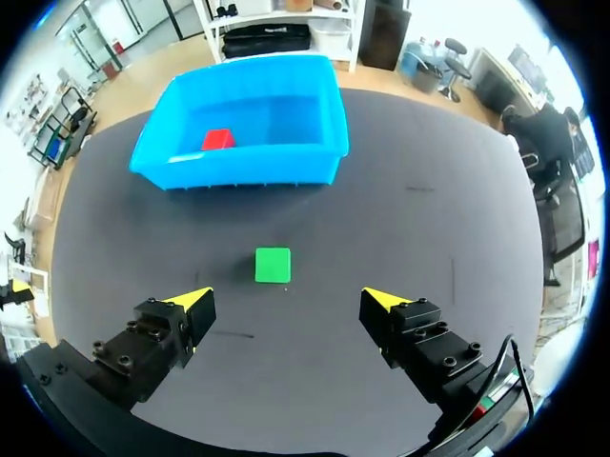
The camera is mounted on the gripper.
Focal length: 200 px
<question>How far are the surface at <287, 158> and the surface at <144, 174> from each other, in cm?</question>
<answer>~16.3 cm</answer>
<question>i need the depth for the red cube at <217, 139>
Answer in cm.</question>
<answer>~20.7 cm</answer>
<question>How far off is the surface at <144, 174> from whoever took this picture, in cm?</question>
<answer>~17.7 cm</answer>
